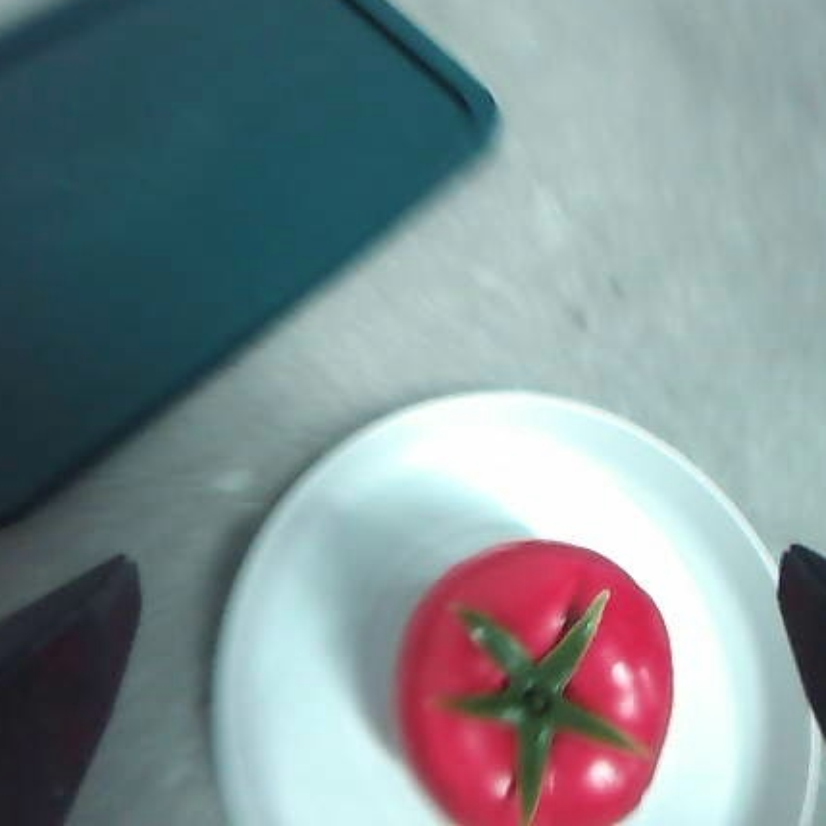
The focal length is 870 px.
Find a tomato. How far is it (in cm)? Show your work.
Position in the image: (536, 651)
Edge pixels: (397, 683), (671, 683)
Span in the image = 671 - 397 = 274 px
Real span ≈ 7.4 cm
Distance from the camera = focal length * real span / span in the image = 870 * 7.4 / 274 = 23.5 cm
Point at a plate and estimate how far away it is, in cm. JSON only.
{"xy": [451, 478], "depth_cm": 30.7}
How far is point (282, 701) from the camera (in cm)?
26.4
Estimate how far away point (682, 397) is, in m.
0.347
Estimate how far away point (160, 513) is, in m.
0.286
